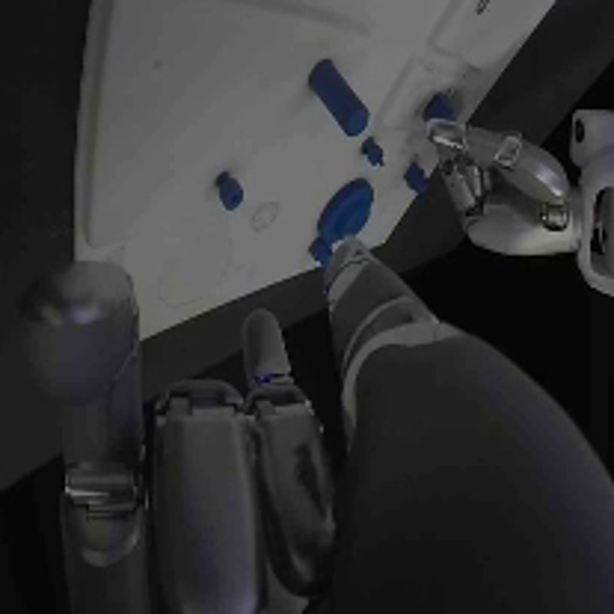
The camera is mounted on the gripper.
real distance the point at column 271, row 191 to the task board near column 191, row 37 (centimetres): 12
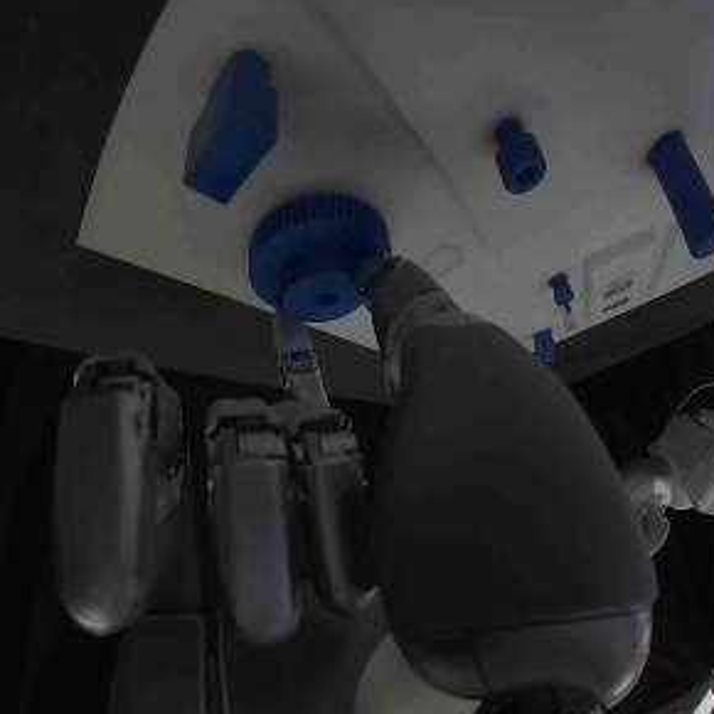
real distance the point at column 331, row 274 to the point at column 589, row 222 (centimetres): 12
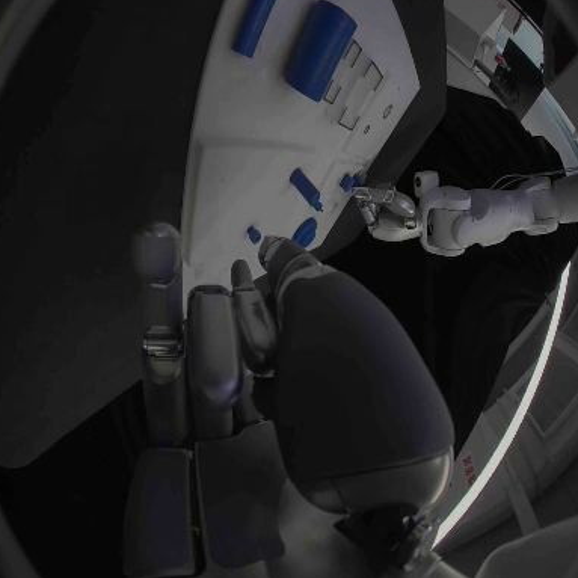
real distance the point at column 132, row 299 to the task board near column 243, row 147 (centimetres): 17
